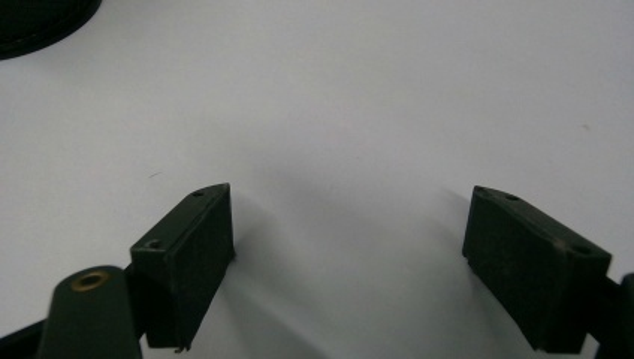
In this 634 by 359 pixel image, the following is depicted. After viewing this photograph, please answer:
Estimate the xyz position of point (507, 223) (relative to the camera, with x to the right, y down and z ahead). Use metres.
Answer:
(0.042, 0.010, 0.072)

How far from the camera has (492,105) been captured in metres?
0.13

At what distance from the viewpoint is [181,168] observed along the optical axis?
119 millimetres

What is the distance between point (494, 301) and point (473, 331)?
0.037ft

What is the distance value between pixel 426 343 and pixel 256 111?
0.10m

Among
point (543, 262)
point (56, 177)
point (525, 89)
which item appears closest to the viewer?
point (543, 262)

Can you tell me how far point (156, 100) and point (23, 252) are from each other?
70 mm

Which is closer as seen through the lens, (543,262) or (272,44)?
(543,262)

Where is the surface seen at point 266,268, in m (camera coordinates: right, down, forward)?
(-0.015, 0.028, 0.101)

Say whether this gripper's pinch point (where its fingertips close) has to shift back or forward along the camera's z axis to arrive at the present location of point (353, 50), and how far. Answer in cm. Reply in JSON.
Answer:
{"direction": "forward", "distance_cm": 3.7}

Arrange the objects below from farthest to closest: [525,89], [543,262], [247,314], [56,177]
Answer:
[525,89], [56,177], [247,314], [543,262]

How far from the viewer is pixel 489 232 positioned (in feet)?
0.26

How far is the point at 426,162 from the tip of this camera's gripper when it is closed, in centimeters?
3.5

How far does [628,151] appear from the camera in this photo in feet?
0.40

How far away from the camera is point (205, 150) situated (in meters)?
0.12

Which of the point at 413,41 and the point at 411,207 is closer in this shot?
the point at 411,207

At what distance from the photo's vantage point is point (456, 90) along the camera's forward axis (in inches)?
5.40

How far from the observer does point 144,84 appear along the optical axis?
13.9 centimetres

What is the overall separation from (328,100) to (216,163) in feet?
0.17

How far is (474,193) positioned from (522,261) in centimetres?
2.0

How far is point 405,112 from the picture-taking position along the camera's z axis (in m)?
0.13

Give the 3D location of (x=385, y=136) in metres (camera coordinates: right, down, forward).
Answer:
(0.026, -0.016, 0.125)

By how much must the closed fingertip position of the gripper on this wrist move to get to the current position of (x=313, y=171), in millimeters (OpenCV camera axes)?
(-10, -9, 5)

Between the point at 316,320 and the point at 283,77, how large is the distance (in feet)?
0.32

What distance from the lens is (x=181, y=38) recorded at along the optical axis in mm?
154

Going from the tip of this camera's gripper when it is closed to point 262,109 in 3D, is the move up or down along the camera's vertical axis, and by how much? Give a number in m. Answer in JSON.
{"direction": "up", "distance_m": 0.035}
